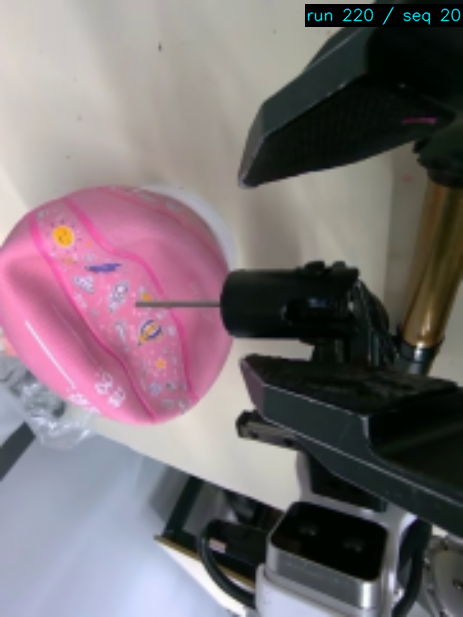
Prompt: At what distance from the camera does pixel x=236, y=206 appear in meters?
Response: 0.270

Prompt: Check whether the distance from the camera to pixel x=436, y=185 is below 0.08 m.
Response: no

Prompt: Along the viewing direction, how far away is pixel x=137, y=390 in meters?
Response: 0.278

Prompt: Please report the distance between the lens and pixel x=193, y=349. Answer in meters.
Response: 0.270

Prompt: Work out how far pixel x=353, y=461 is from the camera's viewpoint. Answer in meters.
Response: 0.061

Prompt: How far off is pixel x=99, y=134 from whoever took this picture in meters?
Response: 0.277

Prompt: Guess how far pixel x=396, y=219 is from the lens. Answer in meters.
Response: 0.225

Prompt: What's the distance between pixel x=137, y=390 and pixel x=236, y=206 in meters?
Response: 0.153

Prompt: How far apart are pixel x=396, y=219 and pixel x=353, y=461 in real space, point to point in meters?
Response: 0.201

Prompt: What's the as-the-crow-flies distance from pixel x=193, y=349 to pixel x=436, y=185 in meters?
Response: 0.179

